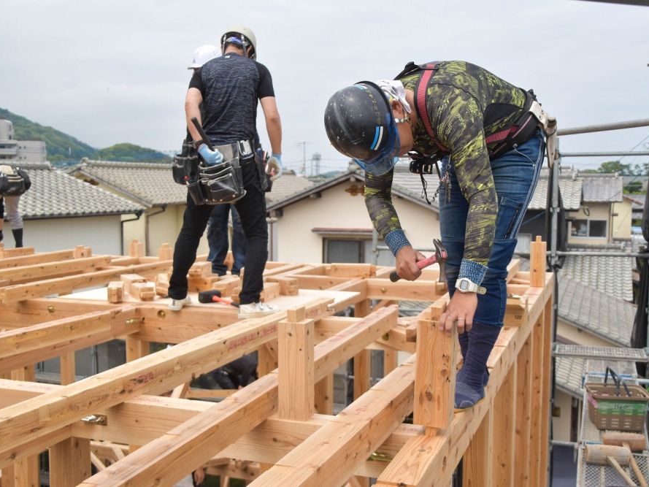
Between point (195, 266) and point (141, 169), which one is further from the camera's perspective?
point (141, 169)

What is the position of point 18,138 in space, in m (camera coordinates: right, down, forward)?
(-18.88, -6.49, 40.32)

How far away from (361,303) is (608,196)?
20.8 m

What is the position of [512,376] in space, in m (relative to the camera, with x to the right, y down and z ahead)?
(1.09, 0.77, 3.75)

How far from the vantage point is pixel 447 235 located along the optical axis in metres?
2.73

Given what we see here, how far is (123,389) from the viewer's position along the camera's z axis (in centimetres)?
249

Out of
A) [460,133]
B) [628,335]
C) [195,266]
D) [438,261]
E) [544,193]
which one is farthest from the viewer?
[544,193]

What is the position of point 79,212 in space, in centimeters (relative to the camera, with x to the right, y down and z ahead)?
(-655, -84, 1741)

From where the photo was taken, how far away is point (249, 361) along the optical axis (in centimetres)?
813

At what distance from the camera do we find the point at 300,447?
2.03 metres

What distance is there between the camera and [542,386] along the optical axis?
5.56 metres

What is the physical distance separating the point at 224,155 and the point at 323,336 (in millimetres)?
1284

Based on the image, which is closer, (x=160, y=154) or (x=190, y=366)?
(x=190, y=366)

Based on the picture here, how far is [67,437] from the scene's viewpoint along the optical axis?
2.54 metres

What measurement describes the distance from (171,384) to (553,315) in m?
7.25

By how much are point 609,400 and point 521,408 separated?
4.46m

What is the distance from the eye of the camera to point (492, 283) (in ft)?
8.32

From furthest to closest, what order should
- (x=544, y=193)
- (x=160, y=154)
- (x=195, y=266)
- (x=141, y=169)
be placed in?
(x=160, y=154)
(x=141, y=169)
(x=544, y=193)
(x=195, y=266)

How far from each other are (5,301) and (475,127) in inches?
139

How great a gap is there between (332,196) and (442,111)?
14798 millimetres

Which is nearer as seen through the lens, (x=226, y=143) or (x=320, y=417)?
(x=320, y=417)

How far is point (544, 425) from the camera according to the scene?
19.7ft

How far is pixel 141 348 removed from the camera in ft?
15.7
